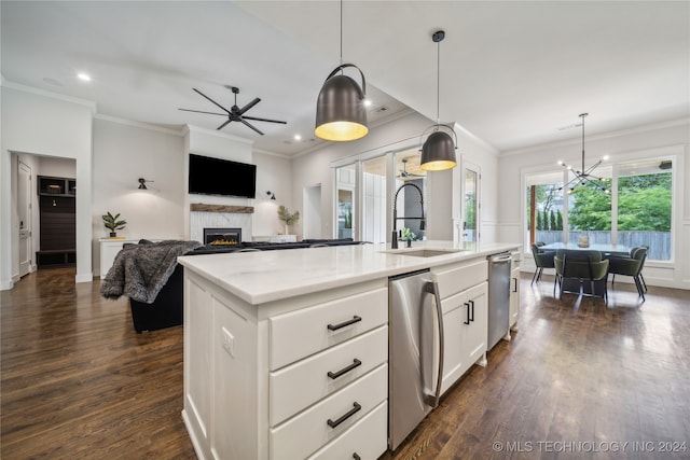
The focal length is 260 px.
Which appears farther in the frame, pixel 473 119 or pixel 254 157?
pixel 254 157

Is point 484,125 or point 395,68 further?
point 484,125

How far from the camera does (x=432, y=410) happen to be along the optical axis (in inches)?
61.9

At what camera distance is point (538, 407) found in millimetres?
1603

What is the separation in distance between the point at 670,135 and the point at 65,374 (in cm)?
868

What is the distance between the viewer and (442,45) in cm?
263

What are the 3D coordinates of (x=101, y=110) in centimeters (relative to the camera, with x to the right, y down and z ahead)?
(-486, -239, 524)

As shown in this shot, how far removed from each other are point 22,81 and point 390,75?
5801 mm

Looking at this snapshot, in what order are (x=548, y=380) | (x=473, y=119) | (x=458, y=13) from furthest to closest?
(x=473, y=119) → (x=458, y=13) → (x=548, y=380)

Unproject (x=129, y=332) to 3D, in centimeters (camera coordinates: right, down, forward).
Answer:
(-215, 102, 262)

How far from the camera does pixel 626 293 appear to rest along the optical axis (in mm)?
4301

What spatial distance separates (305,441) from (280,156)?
8.12 metres

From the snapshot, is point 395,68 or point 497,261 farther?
point 395,68

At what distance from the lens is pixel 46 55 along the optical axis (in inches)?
139

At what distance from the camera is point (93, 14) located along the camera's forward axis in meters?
2.80

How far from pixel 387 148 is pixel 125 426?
5.31m

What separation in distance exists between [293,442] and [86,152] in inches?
254

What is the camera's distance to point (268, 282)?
85 centimetres

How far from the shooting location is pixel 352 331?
100cm

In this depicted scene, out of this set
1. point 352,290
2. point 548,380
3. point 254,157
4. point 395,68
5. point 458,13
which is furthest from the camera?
point 254,157

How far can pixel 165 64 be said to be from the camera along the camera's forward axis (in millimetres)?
3676

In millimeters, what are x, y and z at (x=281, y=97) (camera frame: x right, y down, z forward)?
(-1109, -2331, 4613)

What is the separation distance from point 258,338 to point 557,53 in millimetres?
3818
